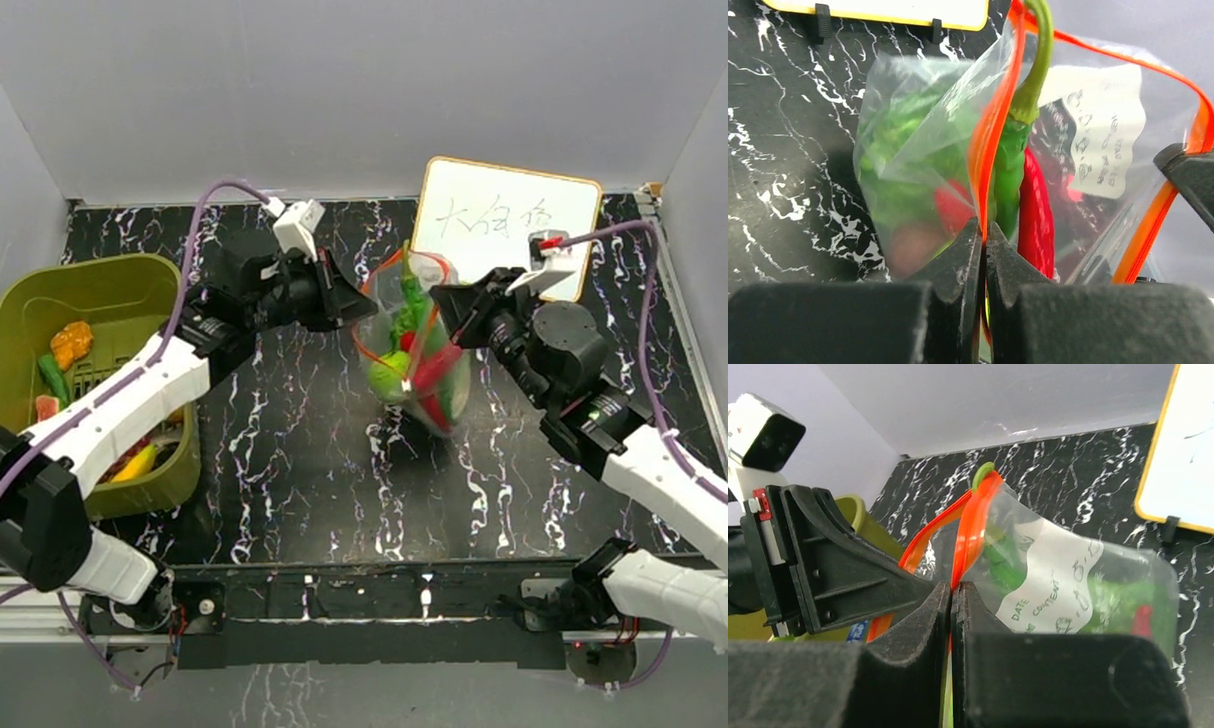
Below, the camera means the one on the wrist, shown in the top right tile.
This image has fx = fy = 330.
can u tell if the red chili at [1037, 216] is left or right of gripper
Return JSON.
Answer:
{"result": "right"}
What forward distance along the approach axis separates the fingertips from the red chili at [1037, 216]? Measure in cm. Return JSON.
Answer:
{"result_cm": 1.2}
